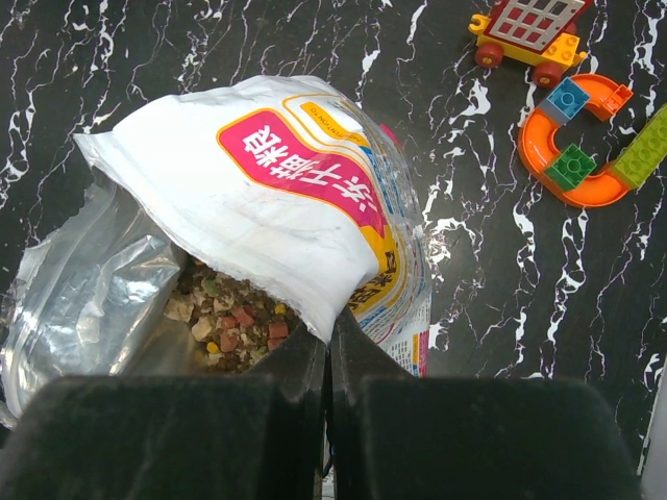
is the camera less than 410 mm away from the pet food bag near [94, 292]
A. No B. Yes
B.
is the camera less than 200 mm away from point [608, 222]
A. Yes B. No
B.
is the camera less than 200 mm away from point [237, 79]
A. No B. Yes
A.
